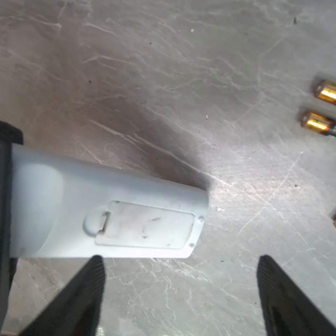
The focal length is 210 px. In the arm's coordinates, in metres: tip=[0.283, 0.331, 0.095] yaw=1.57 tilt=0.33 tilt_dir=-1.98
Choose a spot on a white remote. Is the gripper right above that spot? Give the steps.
White remote: at (92, 205)
Going straight down, the gripper lands at: (211, 183)
Gap right in the picture ≈ -0.051 m
Gap up in the picture ≈ 0.016 m, after correcting for the viewing angle (in raw pixels, the point is below the landing spot)
Picture right, in the arm's axes = (cos(yaw), sin(yaw)) = (cos(1.57), sin(1.57)) = (0.001, 1.000)
Picture up, in the arm's axes = (-sin(yaw), cos(yaw)) = (-1.000, 0.001)
Move = gap right · picture right + gap up · picture up = -0.051 · (0.001, 1.000) + 0.016 · (-1.000, 0.001) = (-0.016, -0.051) m
Goal = tip + move = (0.283, 0.331) + (-0.016, -0.051) = (0.267, 0.280) m
Distance to move = √((-0.016)² + (-0.051)²) = 0.053 m
Lined up (within 0.02 m)? 0.053 ≥ 0.02, so no
